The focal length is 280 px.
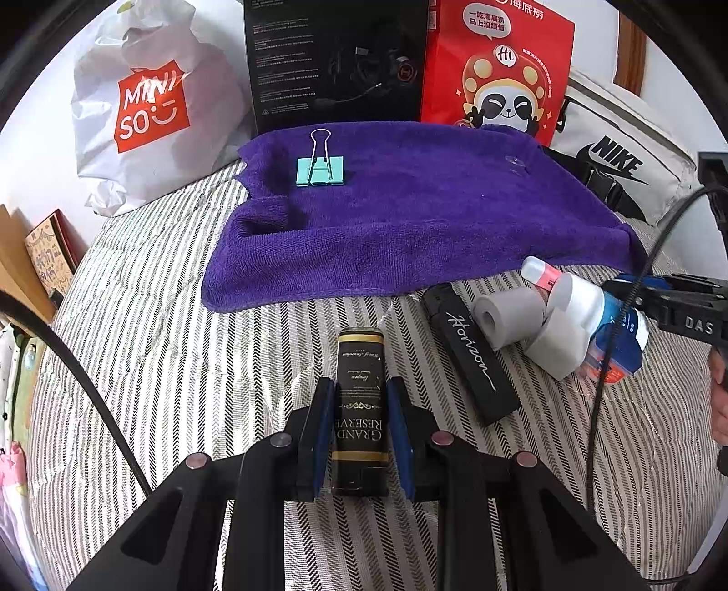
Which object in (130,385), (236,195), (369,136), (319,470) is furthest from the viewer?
(369,136)

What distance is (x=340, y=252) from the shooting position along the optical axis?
5.51 inches

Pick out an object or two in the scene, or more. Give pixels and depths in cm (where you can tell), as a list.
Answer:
- black printed carton [337,59]
- grey-and-white striped bed cover [159,364]: 13.2 cm
- black strap [600,184]
- red logo [150,109]
- purple terry towel [410,218]
- cartoon panda [501,77]

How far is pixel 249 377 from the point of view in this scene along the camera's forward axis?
131mm

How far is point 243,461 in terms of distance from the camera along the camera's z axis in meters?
0.067

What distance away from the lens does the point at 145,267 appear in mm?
181

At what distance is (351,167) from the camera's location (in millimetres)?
248

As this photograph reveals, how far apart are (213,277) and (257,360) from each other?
5.8cm

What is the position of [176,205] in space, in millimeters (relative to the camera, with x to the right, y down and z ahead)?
(-195, -118, 235)

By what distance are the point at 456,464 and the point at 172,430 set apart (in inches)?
5.20

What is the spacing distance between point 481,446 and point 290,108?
0.368 m

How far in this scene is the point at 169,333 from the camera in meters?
0.146

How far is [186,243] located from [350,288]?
0.151 meters

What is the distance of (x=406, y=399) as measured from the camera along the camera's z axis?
0.334 ft

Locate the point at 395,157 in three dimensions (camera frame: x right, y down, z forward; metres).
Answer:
(0.039, -0.171, 0.264)

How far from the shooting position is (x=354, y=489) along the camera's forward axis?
0.098 metres

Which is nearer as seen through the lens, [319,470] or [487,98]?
[319,470]

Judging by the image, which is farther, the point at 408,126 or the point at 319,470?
the point at 408,126
